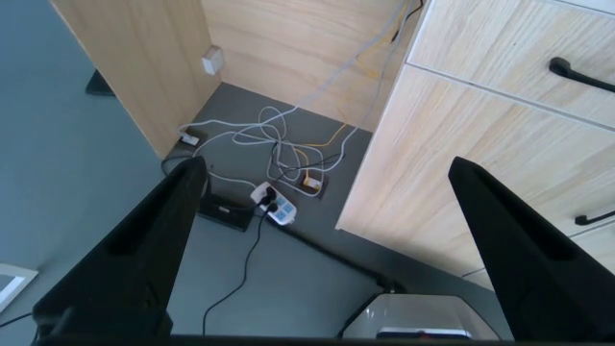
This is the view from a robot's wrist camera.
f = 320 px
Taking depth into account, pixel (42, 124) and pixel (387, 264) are 135.7 cm apart.
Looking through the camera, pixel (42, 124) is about 120.5 cm away.
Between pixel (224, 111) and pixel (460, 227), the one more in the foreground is pixel (460, 227).
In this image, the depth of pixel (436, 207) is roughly 74.0 cm.
